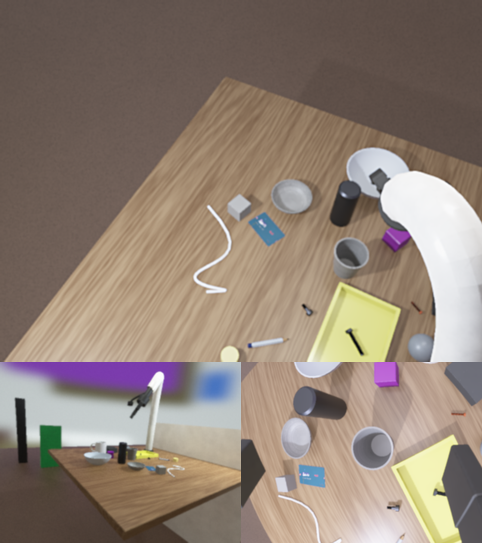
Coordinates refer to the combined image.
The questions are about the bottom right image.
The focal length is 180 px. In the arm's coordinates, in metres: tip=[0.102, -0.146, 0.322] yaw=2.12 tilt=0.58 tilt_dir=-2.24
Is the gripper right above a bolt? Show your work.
Bolt: at (459, 414)
Spot straight below the gripper: (406, 438)
Offset right in the image ≈ 0.111 m
Offset up in the image ≈ 0.051 m
Image right, in the arm's axes = (cos(yaw), sin(yaw)) = (cos(2.12), sin(2.12)) = (-0.522, 0.853)
Image up, in the arm's axes = (-sin(yaw), cos(yaw)) = (-0.853, -0.522)
Move = offset right × image right + offset up × image up = 0.111 × (-0.522, 0.853) + 0.051 × (-0.853, -0.522) = (-0.101, 0.068) m
Target = tip + move = (0.102, -0.146) + (-0.101, 0.068) = (0.001, -0.078) m
Length of the move = √((-0.101)² + 0.068²) = 0.122 m
Lined up (within 0.02 m)? 0.122 ≥ 0.02, so no
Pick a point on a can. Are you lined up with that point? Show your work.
Can: at (319, 404)
Spot straight below the gripper: (406, 438)
Offset right in the image ≈ -0.139 m
Offset up in the image ≈ 0.060 m
Image right, in the arm's axes = (cos(yaw), sin(yaw)) = (cos(2.12), sin(2.12)) = (-0.522, 0.853)
Image up, in the arm's axes = (-sin(yaw), cos(yaw)) = (-0.853, -0.522)
Move = offset right × image right + offset up × image up = -0.139 × (-0.522, 0.853) + 0.060 × (-0.853, -0.522) = (0.021, -0.150) m
Target = tip + move = (0.102, -0.146) + (0.021, -0.150) = (0.123, -0.296) m
Length of the move = √(0.021² + (-0.150)²) = 0.151 m
Lined up (within 0.02 m)? 0.151 ≥ 0.02, so no
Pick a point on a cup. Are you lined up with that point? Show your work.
Cup: at (372, 448)
Spot straight below the gripper: (406, 438)
Offset right in the image ≈ -0.075 m
Offset up in the image ≈ -0.022 m
Image right, in the arm's axes = (cos(yaw), sin(yaw)) = (cos(2.12), sin(2.12)) = (-0.522, 0.853)
Image up, in the arm's axes = (-sin(yaw), cos(yaw)) = (-0.853, -0.522)
Move = offset right × image right + offset up × image up = -0.075 × (-0.522, 0.853) + (-0.022) × (-0.853, -0.522) = (0.058, -0.052) m
Target = tip + move = (0.102, -0.146) + (0.058, -0.052) = (0.160, -0.198) m
Length of the move = √(0.058² + (-0.052)²) = 0.078 m
Lined up (within 0.02 m)? 0.078 ≥ 0.02, so no
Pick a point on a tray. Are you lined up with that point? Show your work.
Tray: at (421, 491)
Spot straight below the gripper: (406, 438)
Offset right in the image ≈ 0.037 m
Offset up in the image ≈ -0.113 m
Image right, in the arm's axes = (cos(yaw), sin(yaw)) = (cos(2.12), sin(2.12)) = (-0.522, 0.853)
Image up, in the arm's axes = (-sin(yaw), cos(yaw)) = (-0.853, -0.522)
Move = offset right × image right + offset up × image up = 0.037 × (-0.522, 0.853) + (-0.113) × (-0.853, -0.522) = (0.077, 0.091) m
Target = tip + move = (0.102, -0.146) + (0.077, 0.091) = (0.179, -0.055) m
Length of the move = √(0.077² + 0.091²) = 0.119 m
Lined up (within 0.02 m)? 0.119 ≥ 0.02, so no
